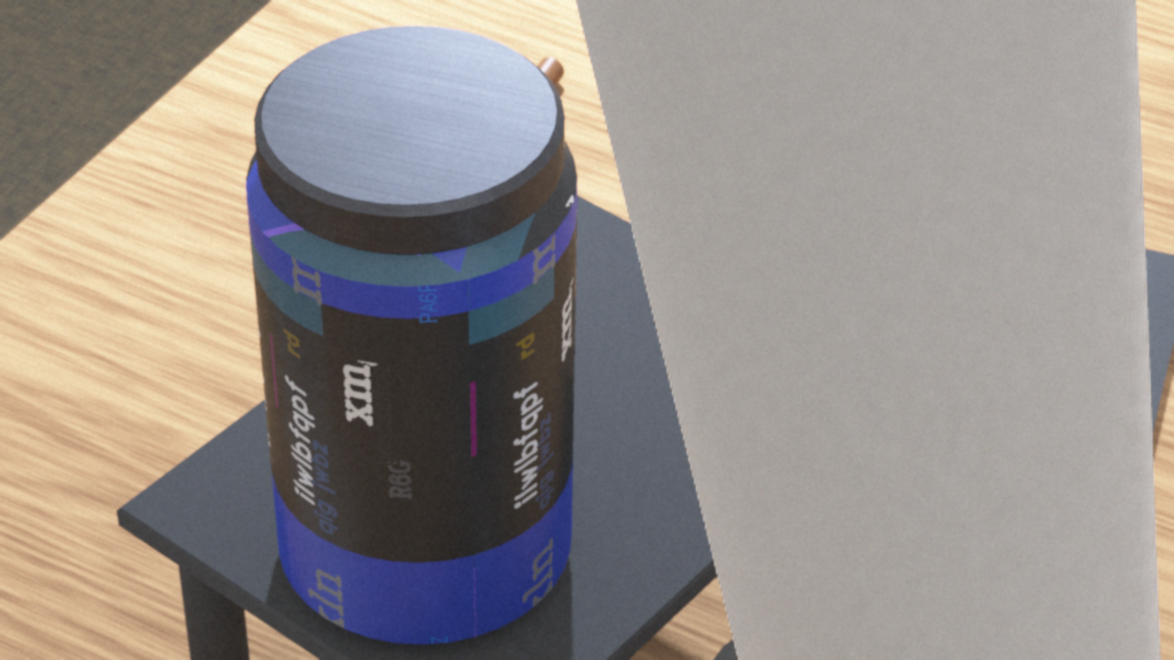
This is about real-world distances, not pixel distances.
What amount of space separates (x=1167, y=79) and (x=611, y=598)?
40.7 centimetres

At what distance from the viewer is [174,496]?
73.6 centimetres

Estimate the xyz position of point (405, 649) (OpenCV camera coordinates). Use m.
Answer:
(-0.047, 0.084, 0.695)

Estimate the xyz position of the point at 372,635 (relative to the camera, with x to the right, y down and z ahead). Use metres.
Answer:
(-0.056, 0.080, 0.689)

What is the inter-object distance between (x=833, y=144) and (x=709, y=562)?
0.367m

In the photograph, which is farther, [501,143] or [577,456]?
[577,456]

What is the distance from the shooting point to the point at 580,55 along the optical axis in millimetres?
1017

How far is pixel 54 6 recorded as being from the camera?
2.544 metres

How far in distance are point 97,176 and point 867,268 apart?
0.617 meters

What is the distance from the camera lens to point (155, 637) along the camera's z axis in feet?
2.607

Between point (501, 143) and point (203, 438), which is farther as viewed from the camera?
point (203, 438)

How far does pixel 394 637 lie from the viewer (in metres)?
0.688

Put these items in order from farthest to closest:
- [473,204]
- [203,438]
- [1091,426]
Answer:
1. [203,438]
2. [473,204]
3. [1091,426]

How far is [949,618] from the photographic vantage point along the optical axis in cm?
44.7

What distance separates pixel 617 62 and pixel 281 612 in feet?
1.171

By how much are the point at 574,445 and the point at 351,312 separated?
152mm

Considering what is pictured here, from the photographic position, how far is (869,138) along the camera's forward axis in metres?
0.363

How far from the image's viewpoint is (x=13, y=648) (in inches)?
31.13

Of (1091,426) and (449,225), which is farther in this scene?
(449,225)

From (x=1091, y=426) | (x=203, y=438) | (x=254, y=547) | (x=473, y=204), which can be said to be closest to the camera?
(x=1091, y=426)

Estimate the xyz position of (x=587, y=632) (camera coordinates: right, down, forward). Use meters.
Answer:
(0.000, 0.080, 0.700)

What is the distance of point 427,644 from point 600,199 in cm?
29.1

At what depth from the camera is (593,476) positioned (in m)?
0.744
